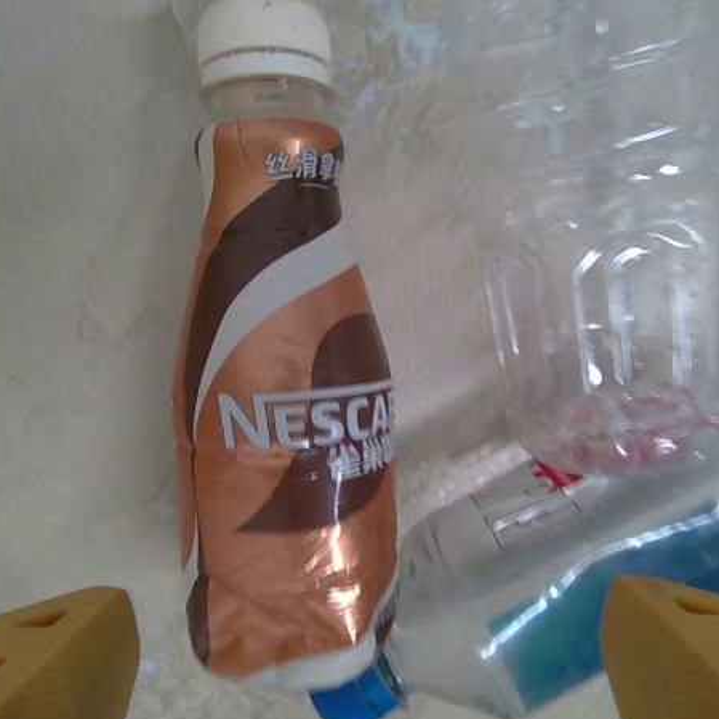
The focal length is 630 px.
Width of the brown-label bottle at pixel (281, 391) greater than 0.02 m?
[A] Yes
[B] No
A
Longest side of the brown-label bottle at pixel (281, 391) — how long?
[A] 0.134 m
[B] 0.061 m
A
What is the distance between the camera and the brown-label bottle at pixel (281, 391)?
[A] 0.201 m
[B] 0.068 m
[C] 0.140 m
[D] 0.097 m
C
